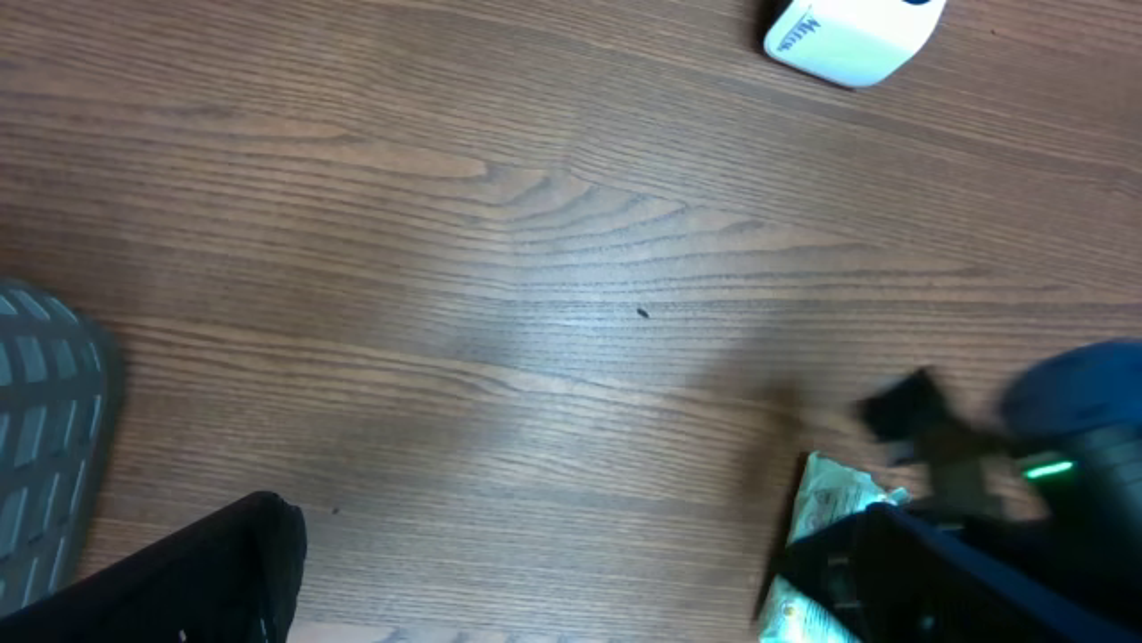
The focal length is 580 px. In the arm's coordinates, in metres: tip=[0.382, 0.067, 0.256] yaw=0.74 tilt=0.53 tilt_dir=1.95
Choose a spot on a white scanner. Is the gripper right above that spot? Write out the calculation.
White scanner: at (846, 41)
Going straight down, the gripper lands at: (484, 393)
Offset right in the picture ≈ 0.217 m
Offset up in the picture ≈ 0.219 m
Picture right, in the arm's axes = (cos(yaw), sin(yaw)) = (cos(0.74), sin(0.74)) = (0.738, 0.674)
Picture up, in the arm's axes = (-sin(yaw), cos(yaw)) = (-0.674, 0.738)
Move = offset right × picture right + offset up × picture up = 0.217 × (0.738, 0.674) + 0.219 × (-0.674, 0.738) = (0.013, 0.308) m
New position = tip + move = (0.382, 0.067) + (0.013, 0.308) = (0.395, 0.375) m
Distance to move = √(0.013² + 0.308²) = 0.308 m
Lined up (within 0.02 m)? 0.308 ≥ 0.02, so no
